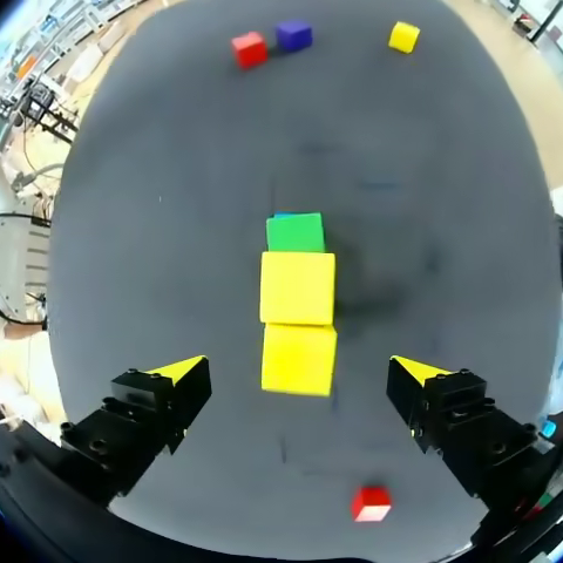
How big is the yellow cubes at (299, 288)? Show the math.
Real size ≈ 3.1 cm
Opposite edges: (261, 287), (335, 290)
Size in the image = √((335 - 261)² + (290 - 287)²) = 74 px
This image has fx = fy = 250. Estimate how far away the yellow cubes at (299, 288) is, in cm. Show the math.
Depth = focal length · real size / size in the image = 250 · 3.1 / 74 = 10.5 cm
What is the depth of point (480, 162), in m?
0.19
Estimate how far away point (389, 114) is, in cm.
19.6
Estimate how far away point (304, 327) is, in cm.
10.3
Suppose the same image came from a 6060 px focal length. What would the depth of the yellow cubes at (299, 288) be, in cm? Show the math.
Depth = focal length · real size / size in the image = 6060 · 3.1 / 74 = 253.9 cm
